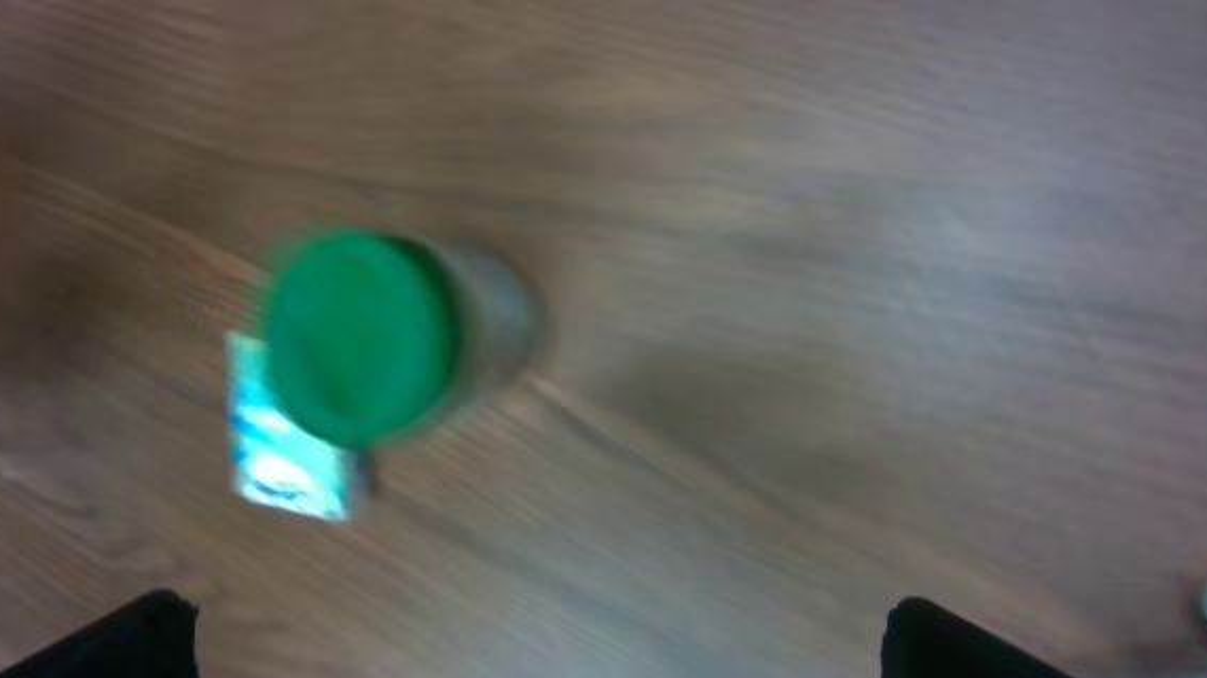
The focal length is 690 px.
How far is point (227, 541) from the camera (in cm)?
33.8
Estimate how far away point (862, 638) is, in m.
0.240
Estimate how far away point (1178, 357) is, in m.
0.202
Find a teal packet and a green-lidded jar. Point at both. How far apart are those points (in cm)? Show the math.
Teal packet: pixel (299, 475), depth ≈ 28.3 cm
Green-lidded jar: pixel (399, 314), depth ≈ 19.7 cm
Offset in the image plane ≈ 8.4 cm
Depth offset = 28.3 - 19.7 = 8.6 cm
Distance = √(offset in the image plane² + depth offset²) = √(8.4² + 8.6²) = 12.0 cm
